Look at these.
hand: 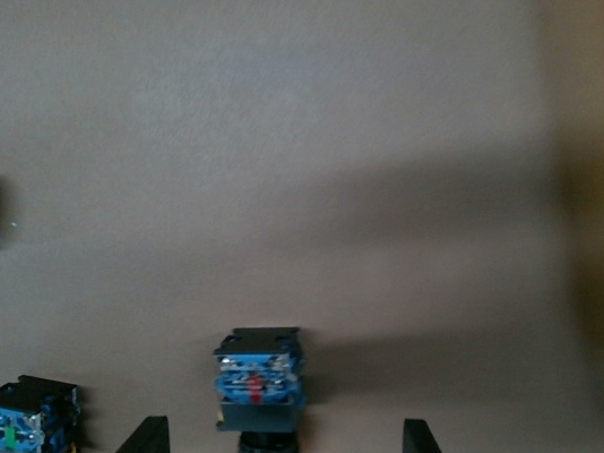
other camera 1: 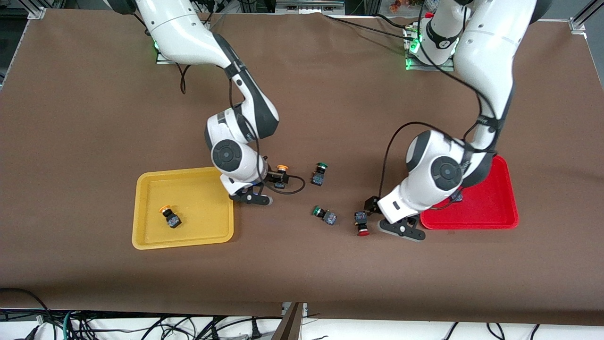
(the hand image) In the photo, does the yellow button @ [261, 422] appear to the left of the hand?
yep
